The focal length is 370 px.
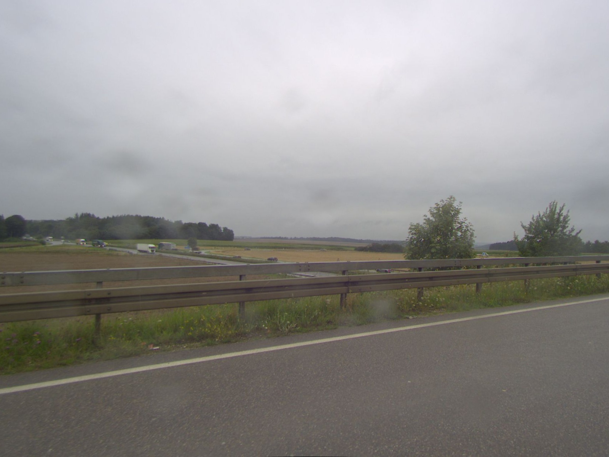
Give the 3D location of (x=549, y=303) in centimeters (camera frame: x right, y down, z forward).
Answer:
(526, 155, 793)

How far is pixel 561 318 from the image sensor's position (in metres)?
6.56

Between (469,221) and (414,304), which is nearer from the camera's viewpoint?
(414,304)

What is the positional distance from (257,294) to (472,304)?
4741 millimetres

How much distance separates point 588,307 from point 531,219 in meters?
23.8

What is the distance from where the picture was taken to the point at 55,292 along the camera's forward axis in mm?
4471

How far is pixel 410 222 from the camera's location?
53.5 ft

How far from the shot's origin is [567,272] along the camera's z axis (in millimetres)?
10510

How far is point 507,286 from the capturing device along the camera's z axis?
960 centimetres

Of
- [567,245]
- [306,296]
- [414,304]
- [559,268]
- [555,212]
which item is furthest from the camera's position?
[555,212]

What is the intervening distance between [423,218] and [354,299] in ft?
34.4

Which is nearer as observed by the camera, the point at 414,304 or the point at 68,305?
the point at 414,304

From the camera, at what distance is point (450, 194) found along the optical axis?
51.7 ft

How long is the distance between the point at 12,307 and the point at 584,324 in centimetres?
5655

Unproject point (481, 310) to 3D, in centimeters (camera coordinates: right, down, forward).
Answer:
(347, 154, 725)

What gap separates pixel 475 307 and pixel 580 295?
350 cm

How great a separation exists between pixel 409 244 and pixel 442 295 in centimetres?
749

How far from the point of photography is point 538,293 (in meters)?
9.07

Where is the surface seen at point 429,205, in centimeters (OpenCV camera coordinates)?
(554, -96, 1647)

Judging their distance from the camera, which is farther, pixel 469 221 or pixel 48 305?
pixel 48 305

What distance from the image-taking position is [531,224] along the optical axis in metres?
27.5

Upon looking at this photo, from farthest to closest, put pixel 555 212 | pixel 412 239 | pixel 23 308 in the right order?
pixel 23 308 → pixel 555 212 → pixel 412 239

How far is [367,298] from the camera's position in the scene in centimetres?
731
